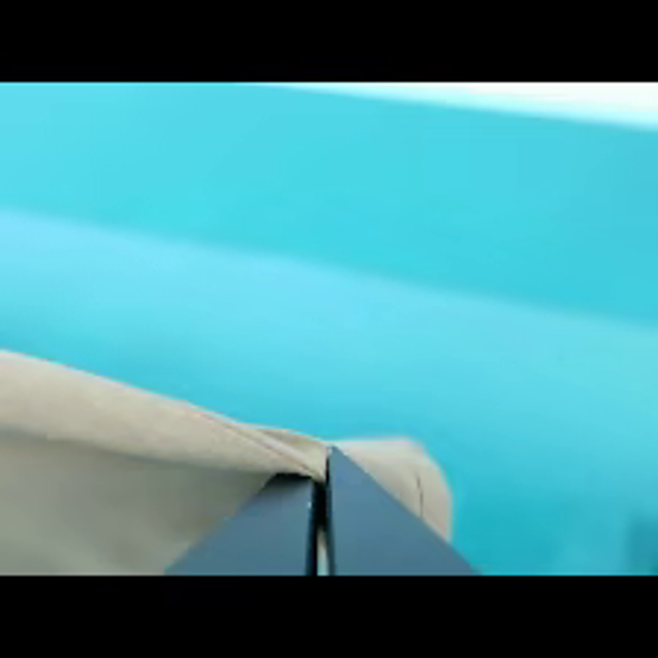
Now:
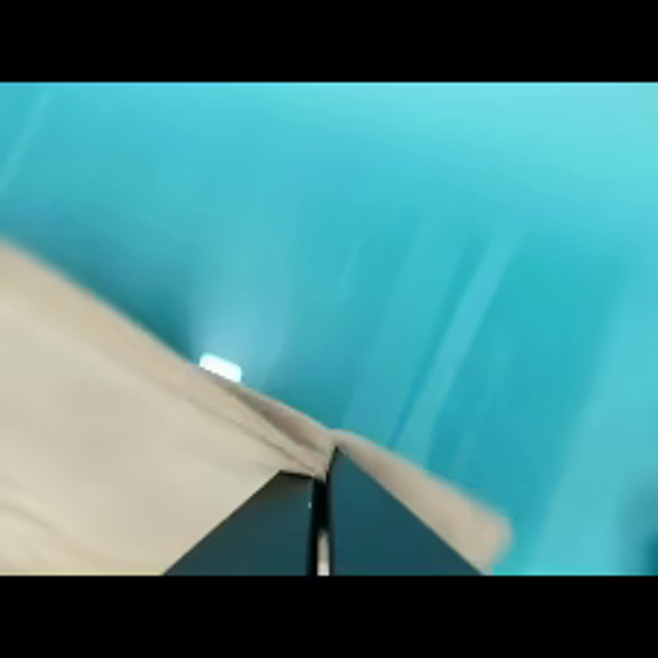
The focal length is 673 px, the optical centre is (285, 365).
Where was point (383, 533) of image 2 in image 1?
on the gripper
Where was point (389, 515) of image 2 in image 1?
on the gripper
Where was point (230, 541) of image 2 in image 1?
on the gripper
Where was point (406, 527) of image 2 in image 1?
on the gripper
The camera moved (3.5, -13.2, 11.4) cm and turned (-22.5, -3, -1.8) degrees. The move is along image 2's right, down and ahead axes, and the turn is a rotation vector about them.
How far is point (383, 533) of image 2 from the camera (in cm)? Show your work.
Same point in image 1: it moves with the camera, so can't triangulate
Depth by eye ~ 12.0 cm
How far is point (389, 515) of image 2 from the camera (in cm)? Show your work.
Same point in image 1: it moves with the camera, so can't triangulate
Depth by eye ~ 12.8 cm
